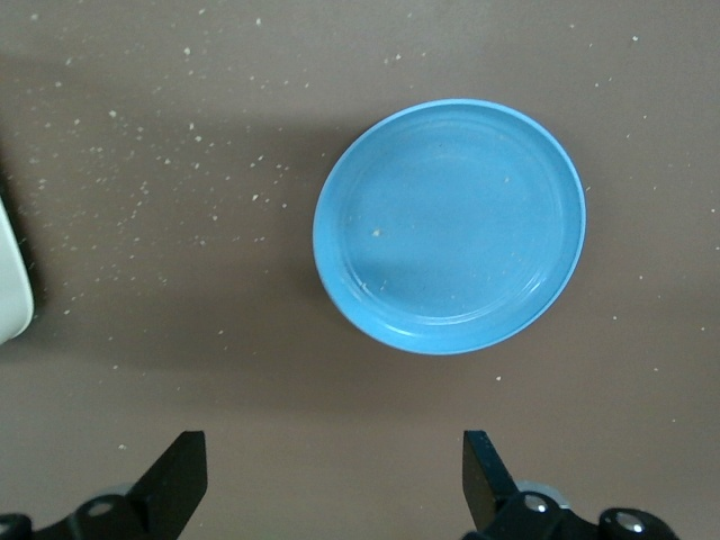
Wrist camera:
Lining my fingers up with the blue plate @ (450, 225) takes a sideways move of 7.6 centimetres to the right.
The estimated depth of the blue plate from the camera is 33.4 centimetres.
From the hand camera's perspective, the blue plate is offset from the gripper centerline by 8.5 centimetres up.
